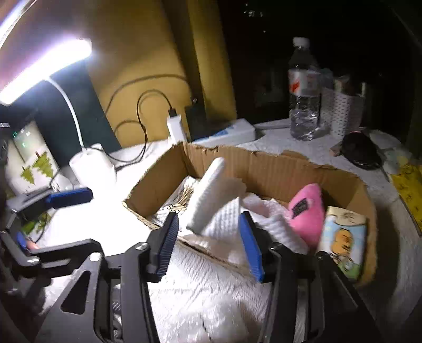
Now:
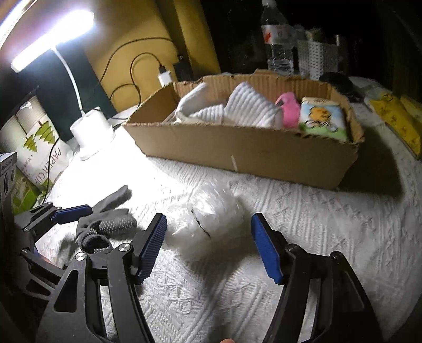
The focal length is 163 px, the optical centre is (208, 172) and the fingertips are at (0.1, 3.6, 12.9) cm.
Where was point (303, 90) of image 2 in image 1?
[330, 181]
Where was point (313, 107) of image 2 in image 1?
[338, 229]
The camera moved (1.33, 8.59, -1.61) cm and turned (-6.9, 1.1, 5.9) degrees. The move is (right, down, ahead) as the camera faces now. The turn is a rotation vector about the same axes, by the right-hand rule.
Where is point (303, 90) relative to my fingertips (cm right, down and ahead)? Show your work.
In image 1: (330, 181)
Lens distortion: too large to triangulate
Estimated depth ≈ 16.9 cm
Right of the camera ≈ 12.5 cm
Down from the camera ≈ -10.9 cm
From the fingertips = (right, down, depth) − fingertips = (12.5, -10.9, 16.9) − (0.1, 3.6, 12.9) = (12.4, -14.5, 4.0) cm
Between the fingers? no
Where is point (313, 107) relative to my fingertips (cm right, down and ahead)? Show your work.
In image 1: (338, 229)
Lens distortion: too large to triangulate
Estimated depth ≈ 12.2 cm
Right of the camera ≈ 9.9 cm
Down from the camera ≈ -6.2 cm
From the fingertips = (right, down, depth) − fingertips = (9.9, -6.2, 12.2) − (0.1, 3.6, 12.9) = (9.8, -9.8, -0.7) cm
Between the fingers? no
